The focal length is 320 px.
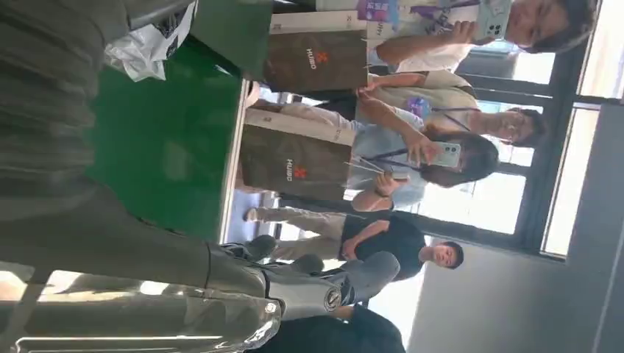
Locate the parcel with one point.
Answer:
[147, 44]

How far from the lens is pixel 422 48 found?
96.1cm

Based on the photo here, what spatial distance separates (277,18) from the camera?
3.400 feet

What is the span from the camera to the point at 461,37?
862 millimetres
